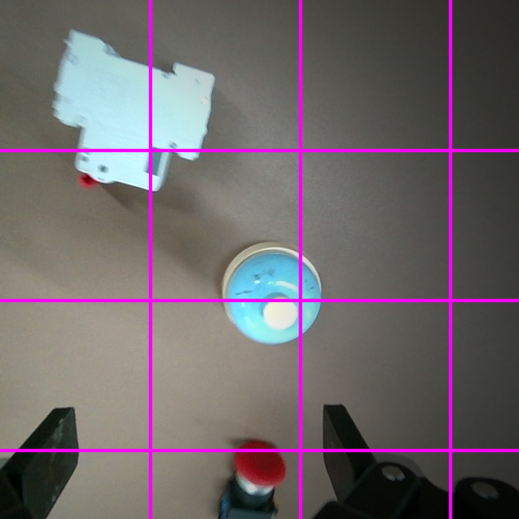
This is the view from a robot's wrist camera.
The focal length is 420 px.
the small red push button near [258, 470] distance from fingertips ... 6in
